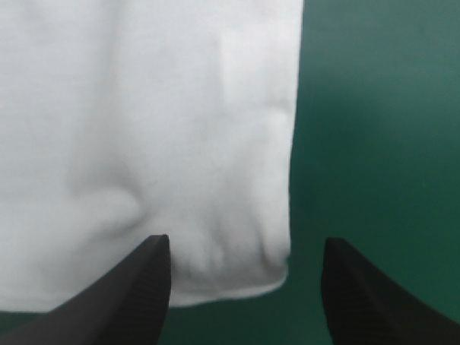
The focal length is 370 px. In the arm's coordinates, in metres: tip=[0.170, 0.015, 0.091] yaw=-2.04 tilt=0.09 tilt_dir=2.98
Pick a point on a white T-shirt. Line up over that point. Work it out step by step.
White T-shirt: at (147, 110)
Spot straight below the gripper: (245, 241)
Gap right in the picture ≈ -0.030 m
Gap up in the picture ≈ 0.046 m
Picture right, in the arm's axes = (cos(yaw), sin(yaw)) = (cos(-2.04), sin(-2.04)) = (-0.452, -0.892)
Picture up, in the arm's axes = (-sin(yaw), cos(yaw)) = (0.892, -0.452)
Move = gap right × picture right + gap up × picture up = -0.030 × (-0.452, -0.892) + 0.046 × (0.892, -0.452) = (0.055, 0.006) m
Target = tip + move = (0.170, 0.015) + (0.055, 0.006) = (0.225, 0.021) m
Length of the move = √(0.055² + 0.006²) = 0.055 m
Lined up before moving (within 0.02 m)? 0.055 ≥ 0.02, so no
